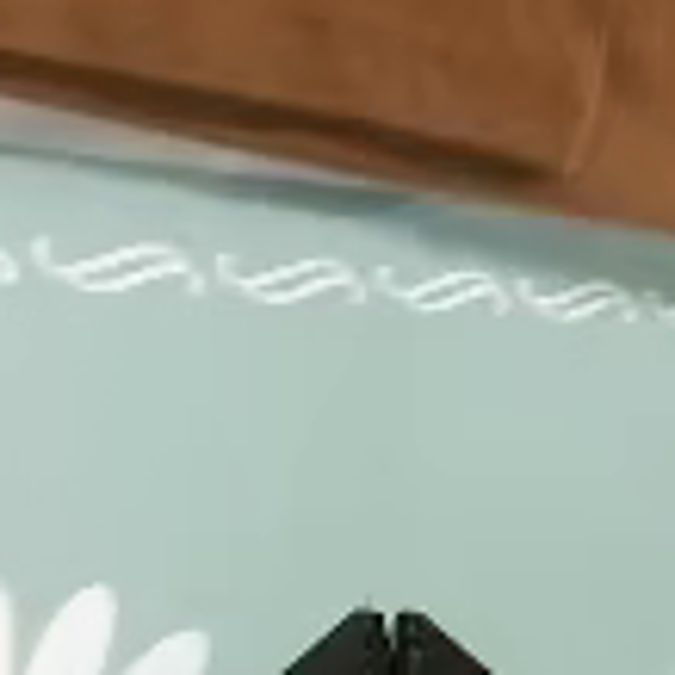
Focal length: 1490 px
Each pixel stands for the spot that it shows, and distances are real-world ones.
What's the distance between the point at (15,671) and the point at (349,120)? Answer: 0.118 m
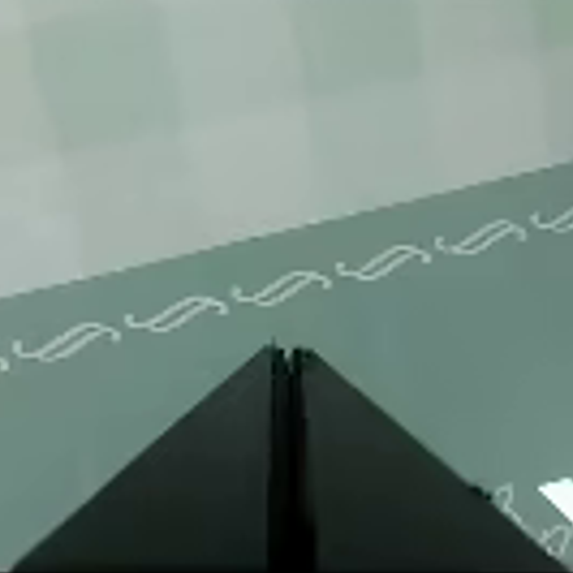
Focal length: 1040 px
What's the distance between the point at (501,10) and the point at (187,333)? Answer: 0.143 m
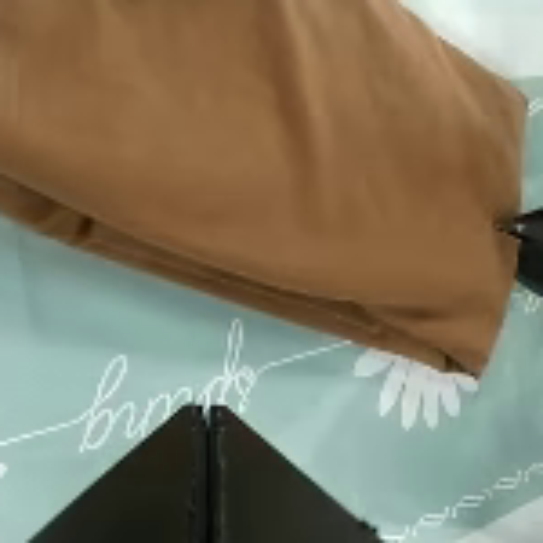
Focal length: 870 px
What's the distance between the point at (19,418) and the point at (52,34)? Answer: 0.151 m
